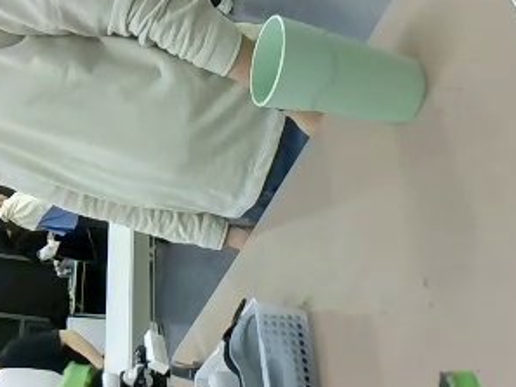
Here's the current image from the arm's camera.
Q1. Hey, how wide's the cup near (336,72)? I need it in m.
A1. 0.074

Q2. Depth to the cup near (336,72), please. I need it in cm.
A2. 55.8

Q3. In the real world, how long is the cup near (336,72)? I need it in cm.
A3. 17.2

